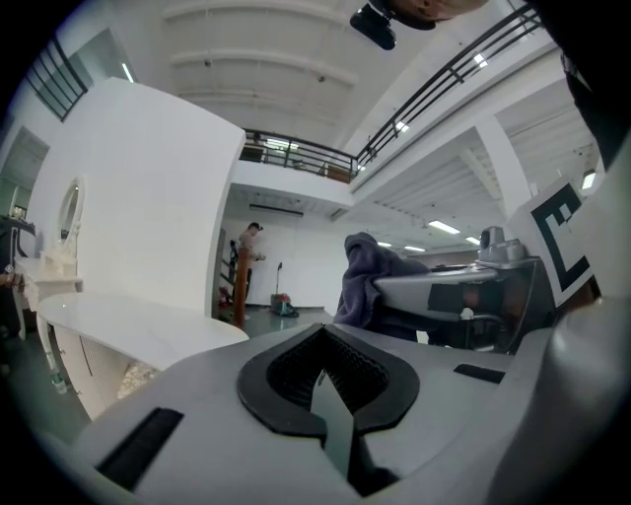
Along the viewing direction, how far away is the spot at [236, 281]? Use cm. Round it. About 215 cm
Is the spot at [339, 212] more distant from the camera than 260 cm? Yes
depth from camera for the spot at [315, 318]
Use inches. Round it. About 123 in
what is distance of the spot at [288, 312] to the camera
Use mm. About 3087 mm
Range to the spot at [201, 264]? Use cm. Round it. About 77 cm
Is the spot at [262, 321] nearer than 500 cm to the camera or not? Yes
